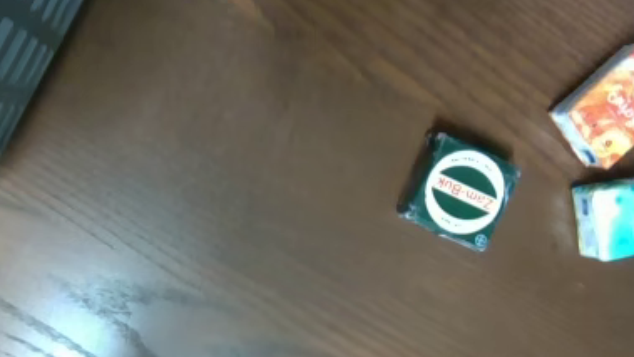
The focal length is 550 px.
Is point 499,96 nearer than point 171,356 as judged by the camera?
No

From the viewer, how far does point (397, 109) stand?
39.2 cm

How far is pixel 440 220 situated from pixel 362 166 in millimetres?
65

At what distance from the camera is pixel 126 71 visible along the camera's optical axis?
356 millimetres

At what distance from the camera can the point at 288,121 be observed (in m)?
0.38

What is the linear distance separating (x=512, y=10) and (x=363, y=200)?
0.549 ft

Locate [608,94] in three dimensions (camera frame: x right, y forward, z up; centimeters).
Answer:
(19.1, 38.8, 5.4)

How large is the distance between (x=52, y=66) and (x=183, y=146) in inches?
3.91

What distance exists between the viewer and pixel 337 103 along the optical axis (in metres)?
0.38

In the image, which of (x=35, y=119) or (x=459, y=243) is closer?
(x=35, y=119)

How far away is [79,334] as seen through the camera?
0.35 m

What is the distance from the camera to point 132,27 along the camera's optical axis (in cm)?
35.6

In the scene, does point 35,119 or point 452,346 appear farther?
point 452,346

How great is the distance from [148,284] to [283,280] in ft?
0.31

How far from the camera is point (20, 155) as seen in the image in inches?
13.55

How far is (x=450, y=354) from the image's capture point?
1.338 feet

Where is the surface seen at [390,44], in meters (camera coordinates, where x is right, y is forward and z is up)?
(0.049, 0.389, 0.091)

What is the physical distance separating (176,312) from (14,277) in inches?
4.45

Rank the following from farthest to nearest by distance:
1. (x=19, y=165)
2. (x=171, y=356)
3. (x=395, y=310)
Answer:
(x=395, y=310)
(x=171, y=356)
(x=19, y=165)

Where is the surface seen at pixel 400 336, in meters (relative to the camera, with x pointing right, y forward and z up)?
(0.061, 0.400, -0.116)

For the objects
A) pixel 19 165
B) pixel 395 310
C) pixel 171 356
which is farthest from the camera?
pixel 395 310

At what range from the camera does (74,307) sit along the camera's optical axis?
35.3cm

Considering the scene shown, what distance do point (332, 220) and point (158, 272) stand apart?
127 mm
